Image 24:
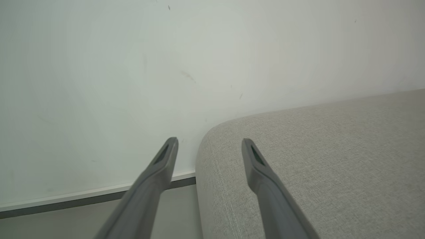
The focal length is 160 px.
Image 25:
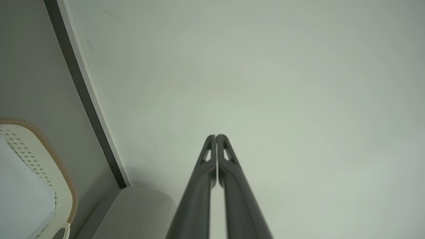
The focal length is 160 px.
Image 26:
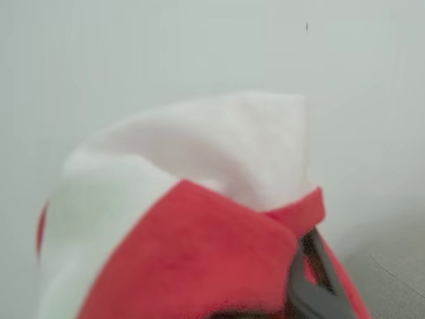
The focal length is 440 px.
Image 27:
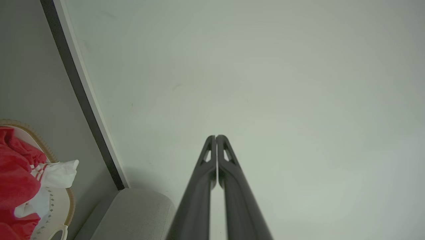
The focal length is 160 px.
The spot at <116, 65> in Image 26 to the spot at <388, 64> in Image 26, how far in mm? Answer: 419
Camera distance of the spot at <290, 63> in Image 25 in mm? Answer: 508
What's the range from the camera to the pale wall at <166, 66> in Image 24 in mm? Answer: 442
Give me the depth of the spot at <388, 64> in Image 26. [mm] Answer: 669
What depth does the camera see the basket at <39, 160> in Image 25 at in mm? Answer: 351
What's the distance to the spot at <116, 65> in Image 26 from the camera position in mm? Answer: 486
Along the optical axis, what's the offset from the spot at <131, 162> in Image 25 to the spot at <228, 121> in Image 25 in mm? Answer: -133
